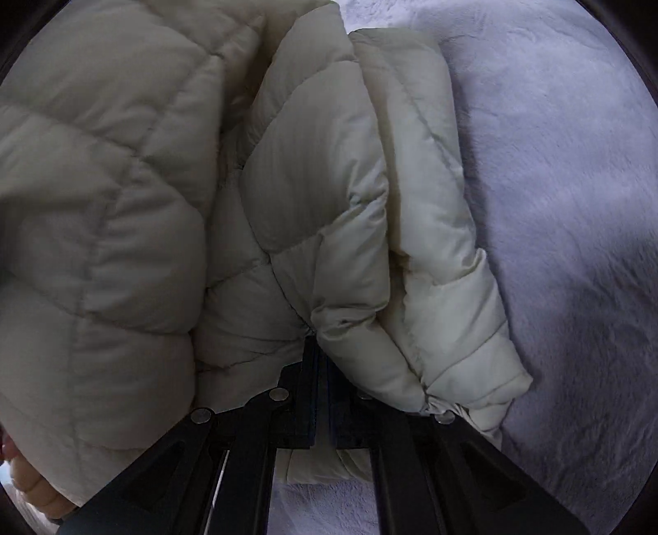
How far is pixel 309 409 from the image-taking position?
0.236 feet

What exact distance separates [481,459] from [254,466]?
60 mm

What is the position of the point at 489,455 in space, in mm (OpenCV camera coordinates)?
(44, 47, 43)

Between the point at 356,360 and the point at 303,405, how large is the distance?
23 millimetres

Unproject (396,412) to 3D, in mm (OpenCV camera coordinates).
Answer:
(22, 40, 66)

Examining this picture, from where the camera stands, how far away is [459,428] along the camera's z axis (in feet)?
0.182

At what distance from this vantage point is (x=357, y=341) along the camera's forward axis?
0.076m

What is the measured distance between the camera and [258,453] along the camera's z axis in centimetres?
5.2

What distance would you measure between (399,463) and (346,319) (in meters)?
0.045

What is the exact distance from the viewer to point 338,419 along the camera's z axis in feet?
0.226

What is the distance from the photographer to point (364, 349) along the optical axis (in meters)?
0.075

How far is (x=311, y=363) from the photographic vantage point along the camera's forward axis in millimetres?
93

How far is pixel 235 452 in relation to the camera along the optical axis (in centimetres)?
5.1

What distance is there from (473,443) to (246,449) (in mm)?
62

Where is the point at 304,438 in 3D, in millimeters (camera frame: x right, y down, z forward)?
(-6, 47, 63)

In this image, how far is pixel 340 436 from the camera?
0.208 feet
